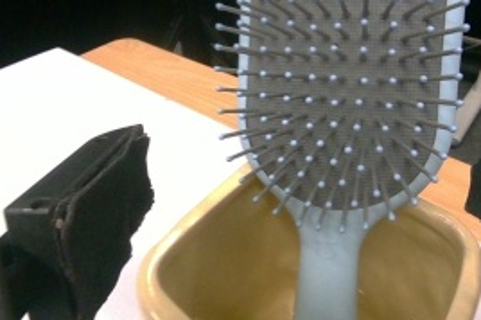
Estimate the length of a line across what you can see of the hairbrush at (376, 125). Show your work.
Actual span: about 5.2 cm
Edges: (241, 125), (453, 125)
Apparent span = 453 - 241 = 212 px
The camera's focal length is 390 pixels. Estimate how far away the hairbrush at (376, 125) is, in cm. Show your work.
Depth = focal length * actual span / apparent span = 390 * 5.2 / 212 = 9.6 cm
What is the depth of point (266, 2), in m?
0.094
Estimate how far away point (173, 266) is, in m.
0.120
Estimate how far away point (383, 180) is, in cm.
9.5
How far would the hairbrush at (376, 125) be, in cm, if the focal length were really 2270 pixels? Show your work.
Depth = focal length * actual span / apparent span = 2270 * 5.2 / 212 = 55.7 cm
